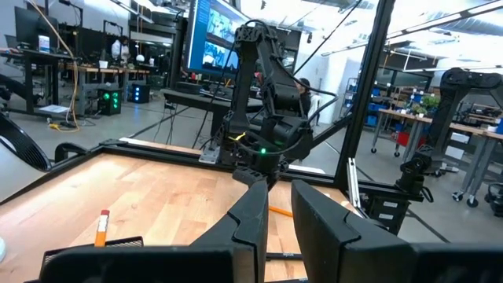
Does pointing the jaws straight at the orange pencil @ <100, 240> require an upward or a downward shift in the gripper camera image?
down
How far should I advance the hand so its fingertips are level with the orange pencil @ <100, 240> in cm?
8.4
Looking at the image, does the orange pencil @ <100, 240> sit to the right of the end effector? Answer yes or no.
No
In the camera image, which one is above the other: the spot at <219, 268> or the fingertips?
The fingertips
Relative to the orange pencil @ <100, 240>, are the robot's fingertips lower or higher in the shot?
Higher
